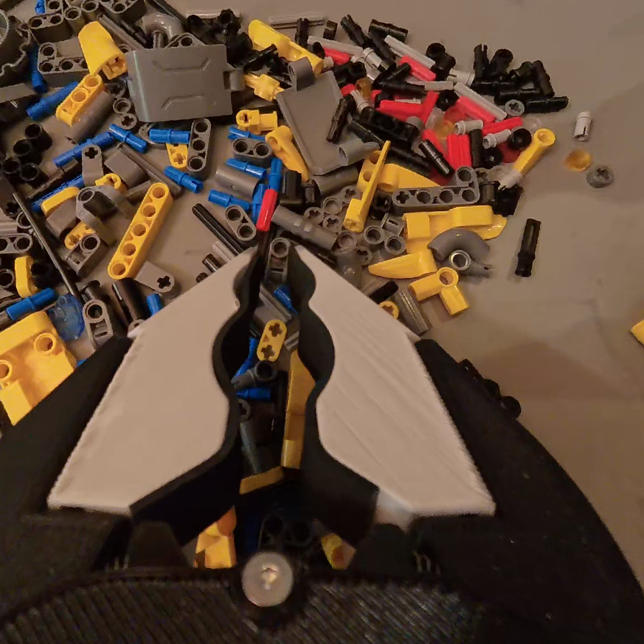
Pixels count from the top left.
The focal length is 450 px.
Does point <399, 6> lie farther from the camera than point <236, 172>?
Yes.

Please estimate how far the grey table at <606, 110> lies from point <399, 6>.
9.5 cm.

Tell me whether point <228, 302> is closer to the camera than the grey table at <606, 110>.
Yes.

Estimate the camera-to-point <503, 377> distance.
16.0 cm.

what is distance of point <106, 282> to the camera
15.3 cm.

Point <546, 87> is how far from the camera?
18.0 cm.

